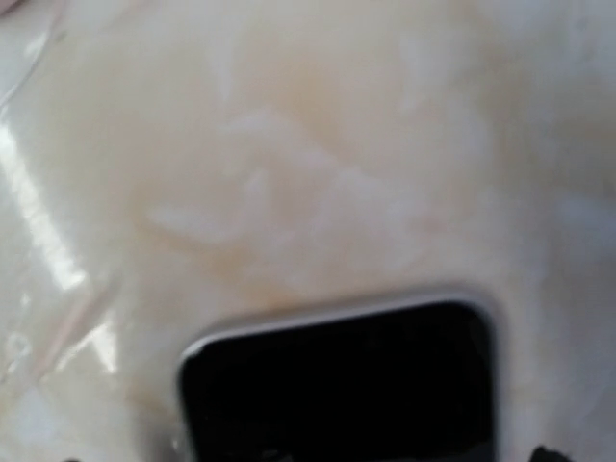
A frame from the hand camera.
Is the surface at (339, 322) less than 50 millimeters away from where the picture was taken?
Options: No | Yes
No
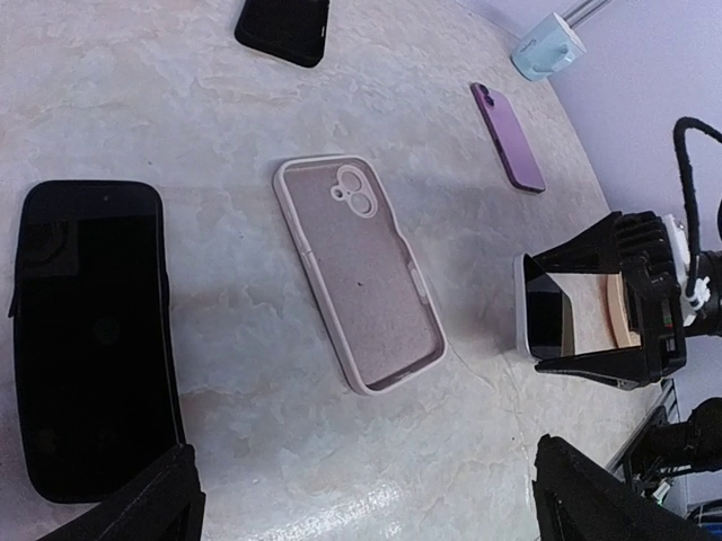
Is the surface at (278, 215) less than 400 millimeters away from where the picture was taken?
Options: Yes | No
Yes
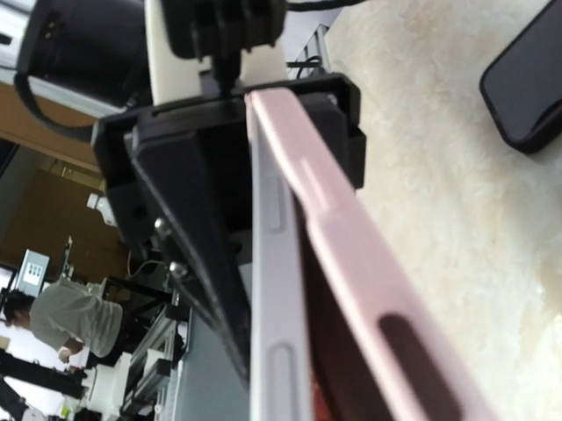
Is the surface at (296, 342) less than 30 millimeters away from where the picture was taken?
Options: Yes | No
No
